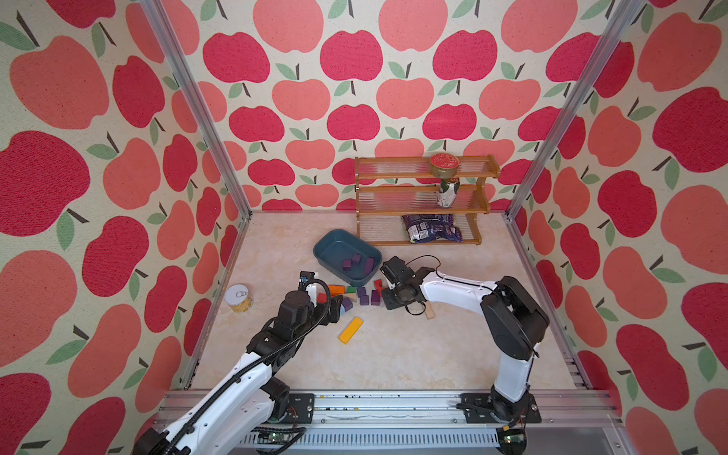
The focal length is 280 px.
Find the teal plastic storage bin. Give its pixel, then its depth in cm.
(341, 252), 108.7 cm
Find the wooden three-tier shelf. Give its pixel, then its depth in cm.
(401, 201), 122.0 cm
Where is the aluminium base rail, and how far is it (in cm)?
(395, 423), 73.8 cm
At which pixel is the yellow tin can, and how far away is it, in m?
(238, 296), 0.912 m
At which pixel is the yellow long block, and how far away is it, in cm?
(350, 331), 89.2 cm
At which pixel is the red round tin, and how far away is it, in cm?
(443, 165), 91.2 cm
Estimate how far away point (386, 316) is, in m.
0.932
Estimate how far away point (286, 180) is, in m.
1.149
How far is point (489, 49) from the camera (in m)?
0.807
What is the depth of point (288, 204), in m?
1.247
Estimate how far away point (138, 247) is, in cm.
67.0
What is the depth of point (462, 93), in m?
0.900
